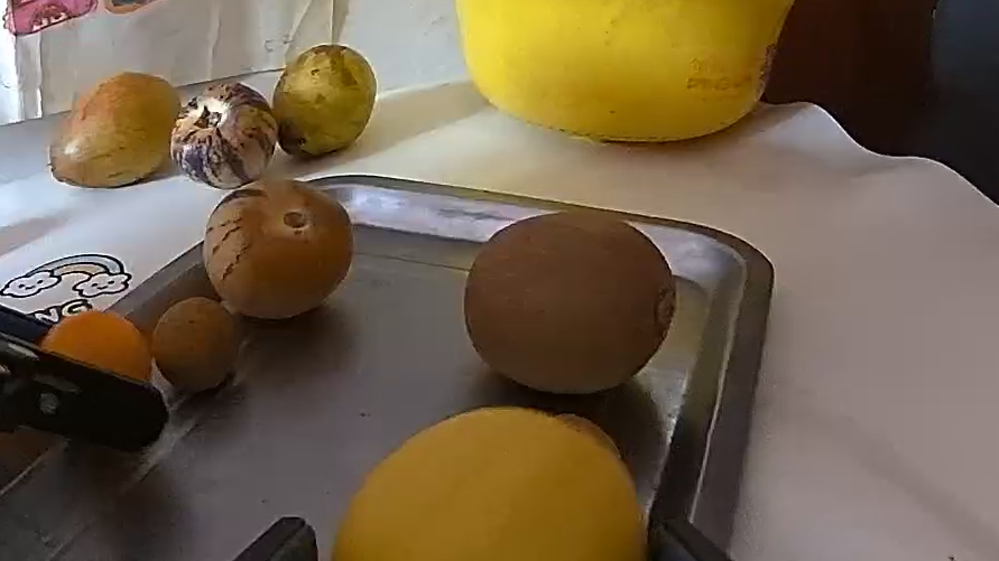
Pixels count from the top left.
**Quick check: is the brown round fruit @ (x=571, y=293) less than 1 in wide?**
No

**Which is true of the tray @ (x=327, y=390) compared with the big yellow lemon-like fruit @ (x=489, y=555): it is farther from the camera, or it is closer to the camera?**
Farther

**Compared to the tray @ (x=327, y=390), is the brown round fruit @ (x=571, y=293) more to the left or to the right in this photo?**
Right

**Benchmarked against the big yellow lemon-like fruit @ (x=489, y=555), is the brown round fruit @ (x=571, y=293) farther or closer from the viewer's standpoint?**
Farther

